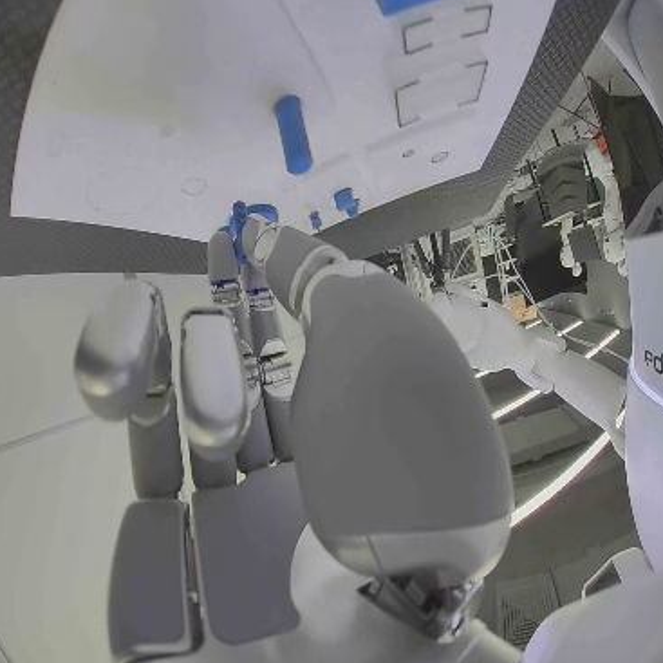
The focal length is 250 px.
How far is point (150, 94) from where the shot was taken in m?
0.09

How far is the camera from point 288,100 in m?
0.12

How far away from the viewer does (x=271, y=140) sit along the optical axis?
164 millimetres

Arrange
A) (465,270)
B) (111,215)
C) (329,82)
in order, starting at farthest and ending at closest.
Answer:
(465,270), (111,215), (329,82)

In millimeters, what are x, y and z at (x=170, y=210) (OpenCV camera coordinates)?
(-161, -96, 199)

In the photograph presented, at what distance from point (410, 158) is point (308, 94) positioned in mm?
150

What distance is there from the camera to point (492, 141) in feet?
0.76

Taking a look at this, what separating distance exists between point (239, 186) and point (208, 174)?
3.9 centimetres

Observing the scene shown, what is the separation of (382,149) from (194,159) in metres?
0.17

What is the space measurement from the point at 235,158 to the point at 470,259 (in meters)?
2.78

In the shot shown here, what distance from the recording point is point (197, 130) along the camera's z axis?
0.417 ft

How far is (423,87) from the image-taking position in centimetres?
12.6

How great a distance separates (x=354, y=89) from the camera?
136mm

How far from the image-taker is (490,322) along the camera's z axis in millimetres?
360

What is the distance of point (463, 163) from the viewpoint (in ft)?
0.91

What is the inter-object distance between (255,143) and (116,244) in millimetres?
201

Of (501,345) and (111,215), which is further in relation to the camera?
(501,345)

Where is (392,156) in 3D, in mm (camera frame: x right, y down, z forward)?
(67, -147, 227)

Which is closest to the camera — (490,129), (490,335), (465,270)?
(490,129)

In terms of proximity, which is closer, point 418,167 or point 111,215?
point 111,215

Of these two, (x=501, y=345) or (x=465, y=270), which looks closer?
(x=501, y=345)

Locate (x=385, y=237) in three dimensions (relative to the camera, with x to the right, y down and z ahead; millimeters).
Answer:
(136, -185, 580)
